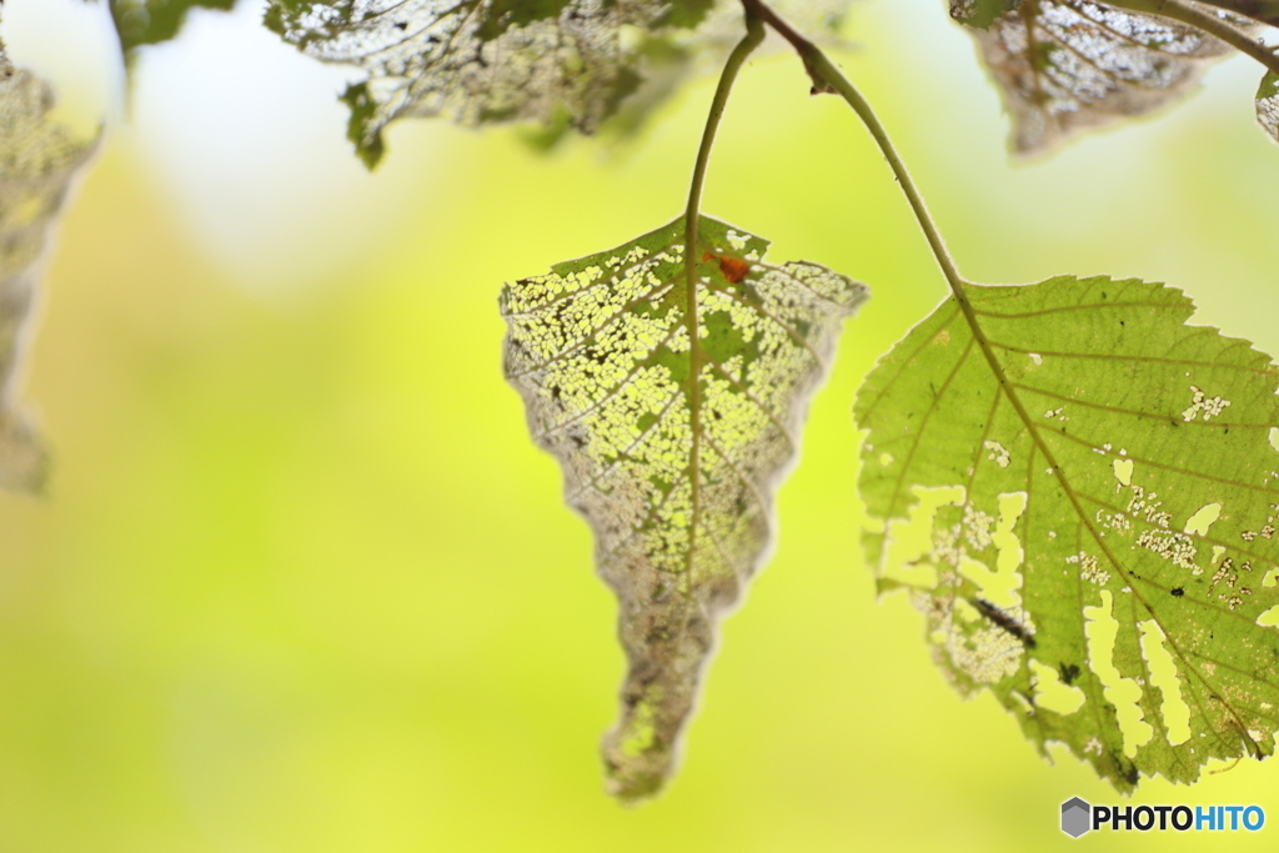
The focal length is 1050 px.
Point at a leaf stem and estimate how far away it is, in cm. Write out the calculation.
Pixel: (691, 270)
Opposite edges: (681, 633), (747, 14)
Apparent size = √((747 - 681)² + (633 - 14)²) = 623 px
Real size ≈ 5.4 cm
Depth = focal length × real size / apparent size = 1050 × 5.4 / 623 = 9.1 cm
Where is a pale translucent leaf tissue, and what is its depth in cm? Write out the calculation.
Pixel: (671, 436)
Opposite edges: (645, 794), (681, 221)
Apparent size = √((681 - 645)² + (794 - 221)²) = 574 px
Real size ≈ 5.4 cm
Depth = focal length × real size / apparent size = 1050 × 5.4 / 574 = 9.9 cm
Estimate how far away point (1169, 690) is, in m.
0.09
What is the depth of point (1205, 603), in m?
0.09
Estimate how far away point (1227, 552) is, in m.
0.09
